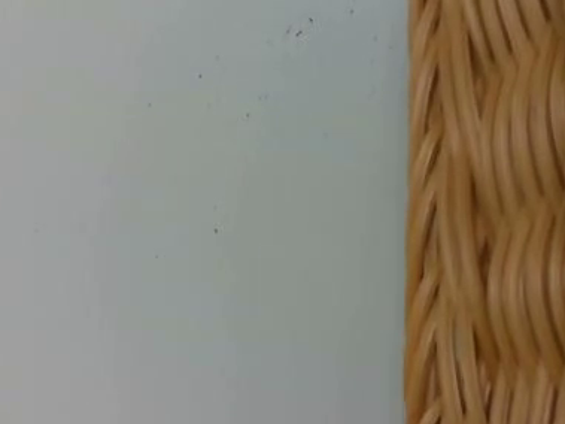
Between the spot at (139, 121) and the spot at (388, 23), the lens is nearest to the spot at (139, 121).
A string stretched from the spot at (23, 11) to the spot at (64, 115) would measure 2.8 centimetres.
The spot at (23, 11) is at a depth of 24.2 centimetres.
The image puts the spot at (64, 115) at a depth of 24.3 centimetres.
